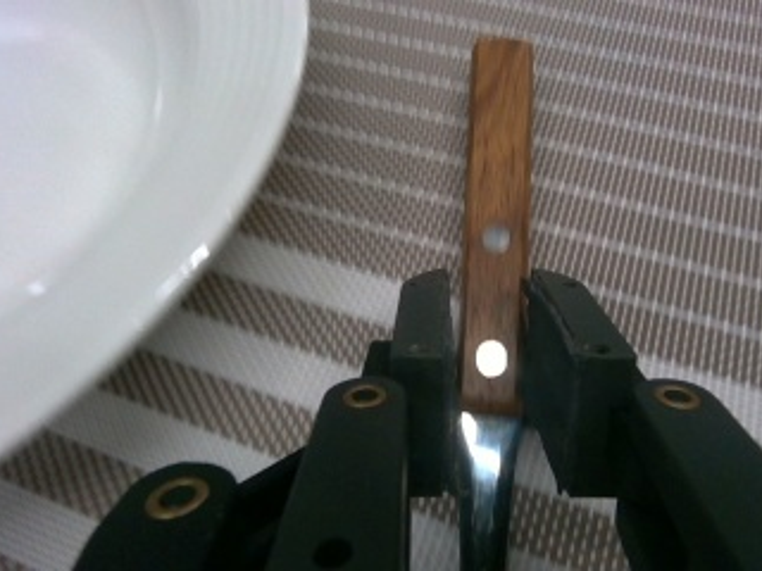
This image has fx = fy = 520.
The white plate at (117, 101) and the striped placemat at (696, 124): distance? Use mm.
About 157 millimeters, straight-line.

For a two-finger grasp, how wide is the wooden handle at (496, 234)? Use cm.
Something like 1.2 centimeters.

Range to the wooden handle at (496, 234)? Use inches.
Roughly 3.9 inches from the viewpoint.

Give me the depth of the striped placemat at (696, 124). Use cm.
Maybe 13.8 centimeters.

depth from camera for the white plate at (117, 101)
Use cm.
The camera is 14.1 centimeters from the white plate at (117, 101).

